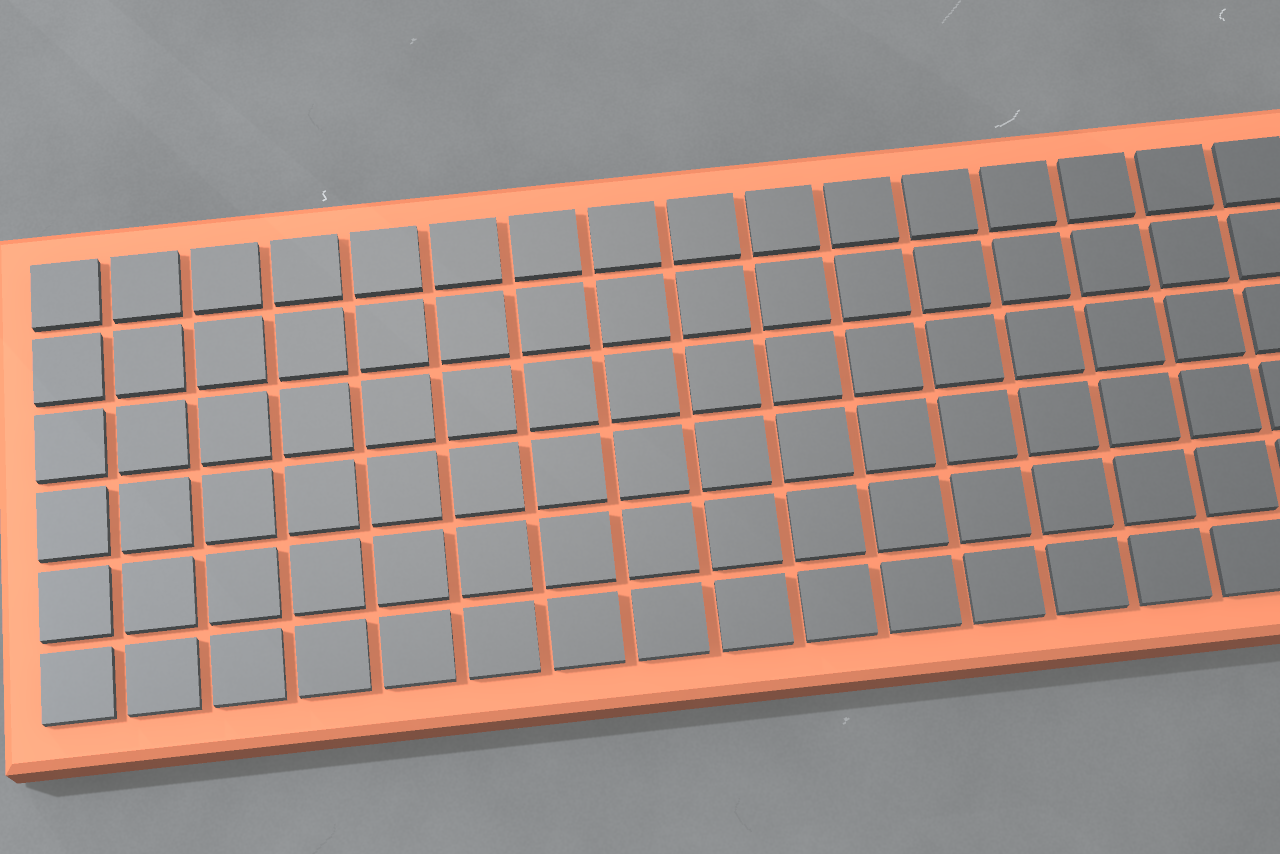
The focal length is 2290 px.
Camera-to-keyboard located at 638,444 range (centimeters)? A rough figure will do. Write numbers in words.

fifty-three centimetres

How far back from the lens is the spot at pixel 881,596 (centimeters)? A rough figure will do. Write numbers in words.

fifty-two centimetres

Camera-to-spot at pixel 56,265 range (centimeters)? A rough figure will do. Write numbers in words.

fifty-four centimetres

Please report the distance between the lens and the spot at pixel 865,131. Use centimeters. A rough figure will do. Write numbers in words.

fifty-seven centimetres

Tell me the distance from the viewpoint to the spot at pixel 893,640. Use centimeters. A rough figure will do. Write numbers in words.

fifty-one centimetres

